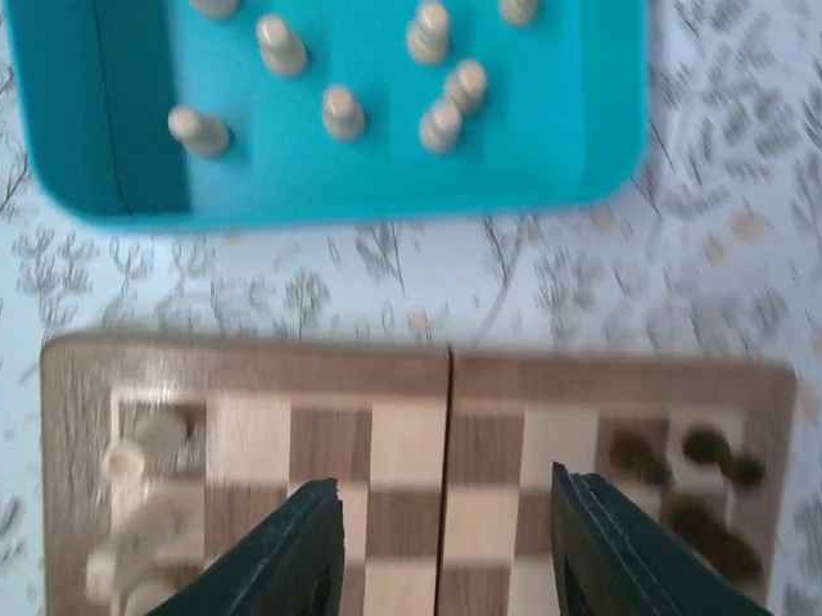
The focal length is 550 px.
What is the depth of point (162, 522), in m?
0.194
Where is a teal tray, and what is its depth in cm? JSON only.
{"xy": [114, 58], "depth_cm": 20.2}
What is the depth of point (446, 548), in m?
0.214
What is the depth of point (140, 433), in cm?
18.2
